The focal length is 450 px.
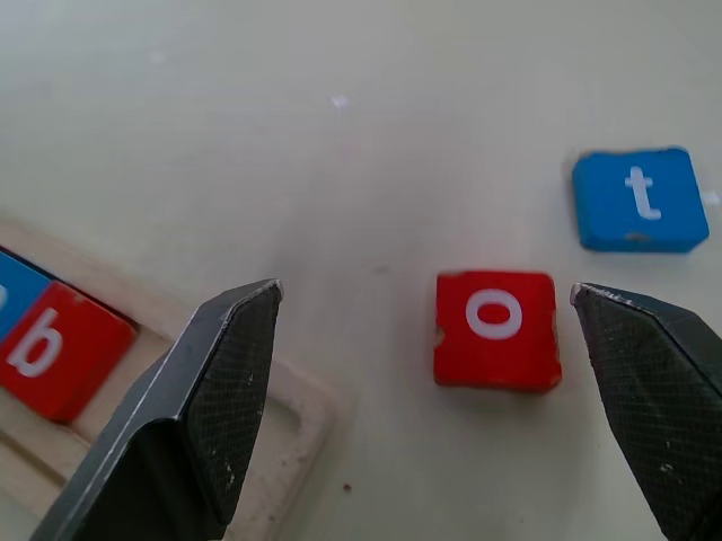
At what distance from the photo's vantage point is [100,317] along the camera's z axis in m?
0.123

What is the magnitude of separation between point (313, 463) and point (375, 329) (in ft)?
0.120

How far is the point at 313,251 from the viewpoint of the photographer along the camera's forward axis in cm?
13.2

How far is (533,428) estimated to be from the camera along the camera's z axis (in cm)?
10.3

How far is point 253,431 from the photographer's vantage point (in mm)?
81

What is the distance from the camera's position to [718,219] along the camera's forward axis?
12.1 centimetres

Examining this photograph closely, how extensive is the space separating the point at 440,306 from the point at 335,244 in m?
0.038

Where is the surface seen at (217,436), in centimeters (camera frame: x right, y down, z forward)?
(-2.0, 2.5, 6.5)

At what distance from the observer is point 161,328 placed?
0.404 ft

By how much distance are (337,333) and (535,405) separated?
5.2cm

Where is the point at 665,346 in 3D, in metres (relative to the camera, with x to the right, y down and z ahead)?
(0.048, 0.012, 0.069)

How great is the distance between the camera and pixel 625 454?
0.258ft

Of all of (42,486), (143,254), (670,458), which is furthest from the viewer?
(143,254)

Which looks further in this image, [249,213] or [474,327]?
[249,213]

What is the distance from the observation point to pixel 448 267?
12.4 cm

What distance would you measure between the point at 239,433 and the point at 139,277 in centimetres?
7.9

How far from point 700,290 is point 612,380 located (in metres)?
0.053

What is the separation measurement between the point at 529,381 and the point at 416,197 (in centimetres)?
6.2

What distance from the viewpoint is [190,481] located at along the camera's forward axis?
61 mm

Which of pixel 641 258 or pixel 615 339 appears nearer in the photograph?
pixel 615 339

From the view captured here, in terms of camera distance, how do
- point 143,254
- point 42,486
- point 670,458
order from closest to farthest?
1. point 670,458
2. point 42,486
3. point 143,254

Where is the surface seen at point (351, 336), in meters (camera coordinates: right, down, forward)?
(-0.001, 0.018, 0.119)
